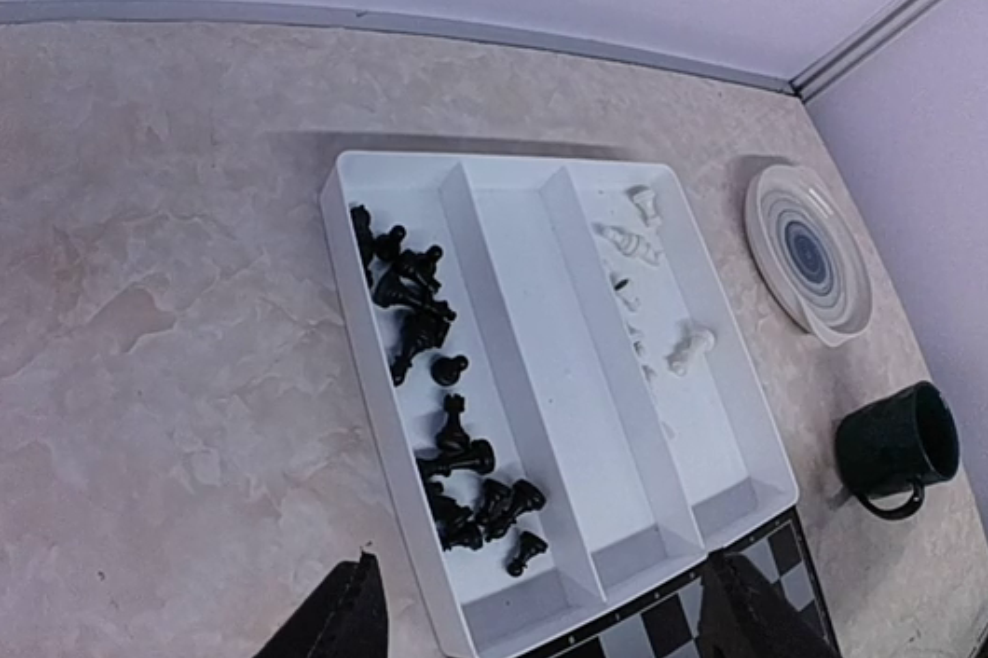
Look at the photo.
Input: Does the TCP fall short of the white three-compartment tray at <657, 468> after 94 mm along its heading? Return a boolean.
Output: true
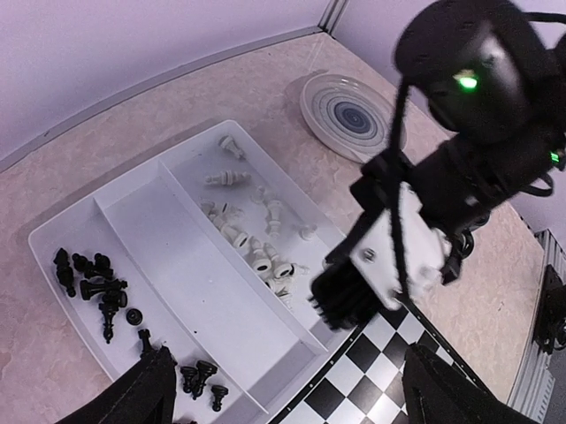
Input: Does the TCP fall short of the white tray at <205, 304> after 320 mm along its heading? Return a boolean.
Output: false
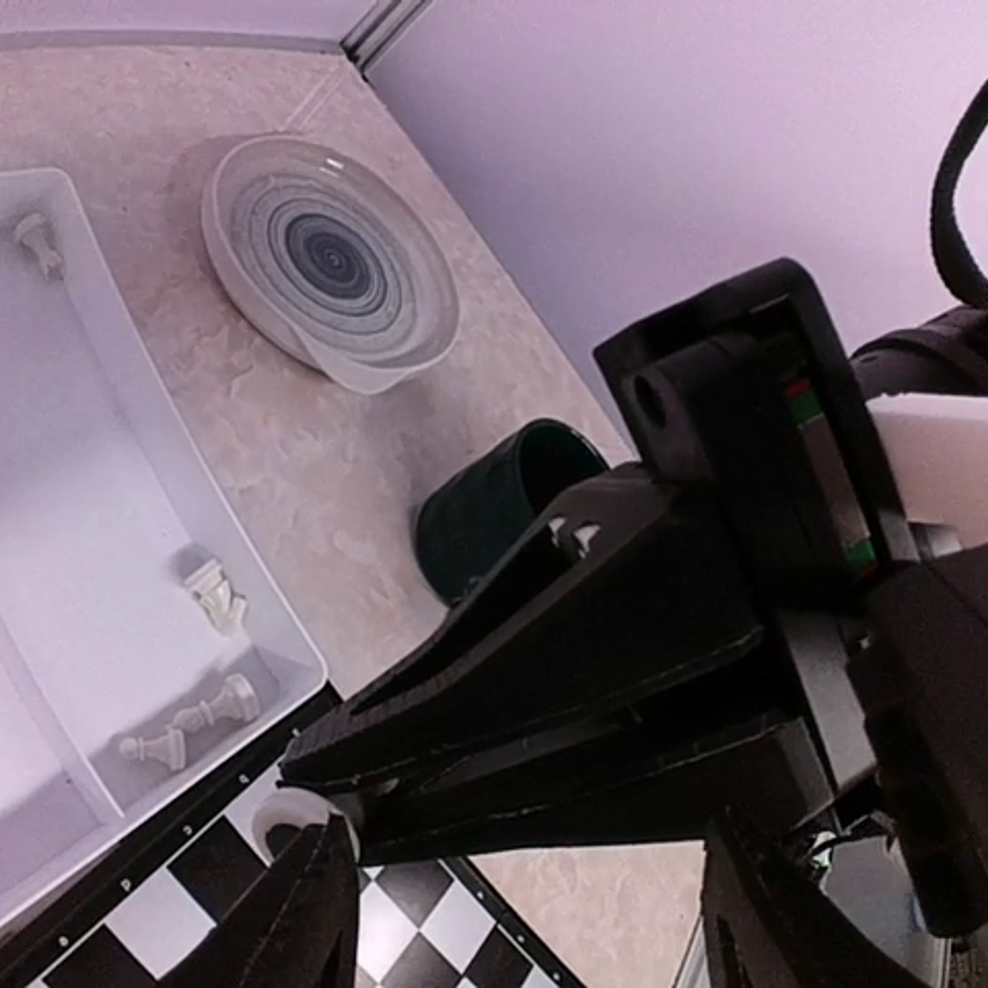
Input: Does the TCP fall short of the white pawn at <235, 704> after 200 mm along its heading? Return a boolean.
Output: false
